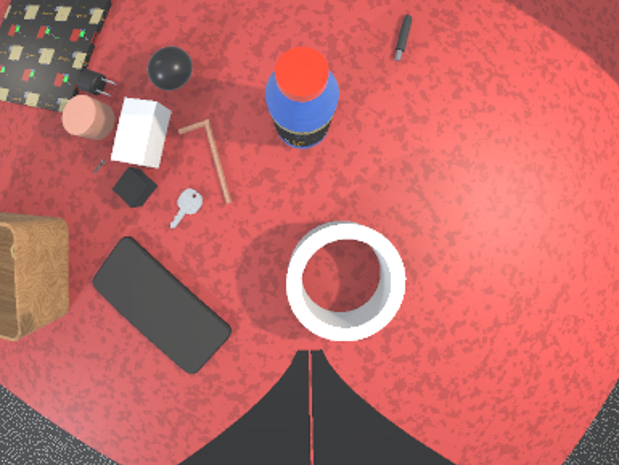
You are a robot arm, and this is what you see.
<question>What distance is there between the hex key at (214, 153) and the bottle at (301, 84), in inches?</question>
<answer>Straight line: 6.7 inches.</answer>
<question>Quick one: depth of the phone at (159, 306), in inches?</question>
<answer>It's roughly 14.3 inches from the lens.</answer>
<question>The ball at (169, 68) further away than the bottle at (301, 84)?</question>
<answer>yes</answer>
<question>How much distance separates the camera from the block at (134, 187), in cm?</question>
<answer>Around 33.4 centimetres.</answer>
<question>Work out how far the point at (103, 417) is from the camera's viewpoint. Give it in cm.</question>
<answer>I'd estimate 38.1 centimetres.</answer>
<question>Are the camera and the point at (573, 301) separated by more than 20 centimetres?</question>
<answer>yes</answer>
